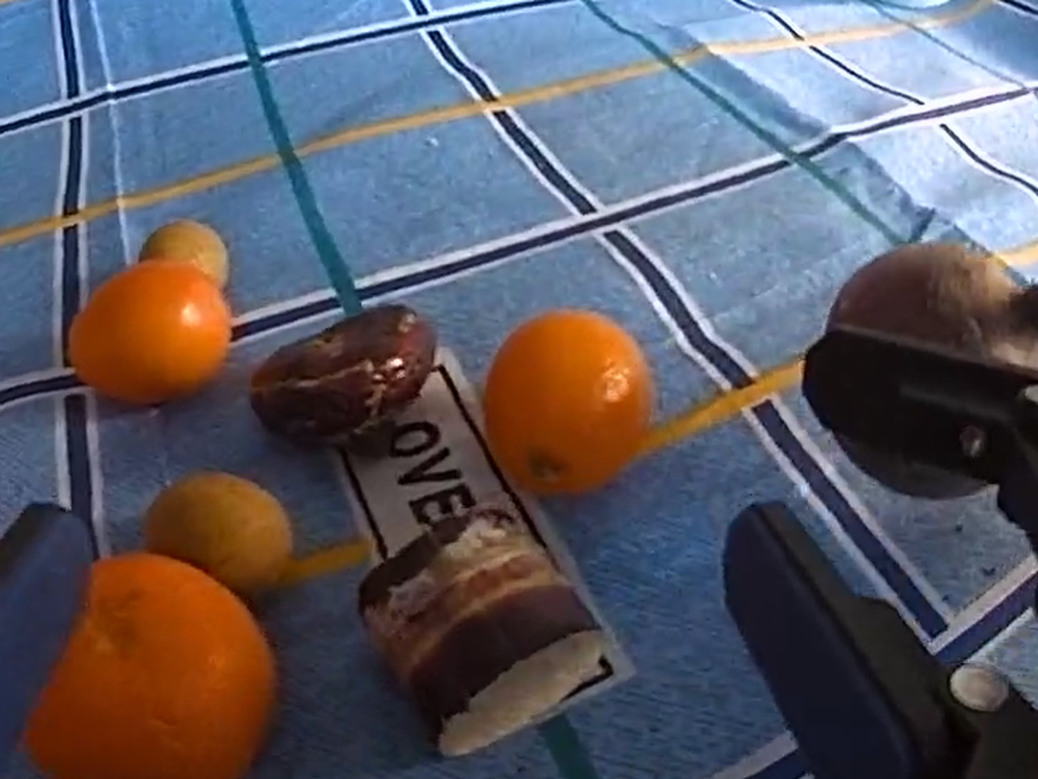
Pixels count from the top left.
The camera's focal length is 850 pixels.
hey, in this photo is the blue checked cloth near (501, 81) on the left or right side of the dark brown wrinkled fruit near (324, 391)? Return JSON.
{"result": "right"}

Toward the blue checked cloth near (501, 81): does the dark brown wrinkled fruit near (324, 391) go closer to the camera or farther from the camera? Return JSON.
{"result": "farther"}

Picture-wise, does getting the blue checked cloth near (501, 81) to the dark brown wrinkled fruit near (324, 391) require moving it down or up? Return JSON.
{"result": "down"}

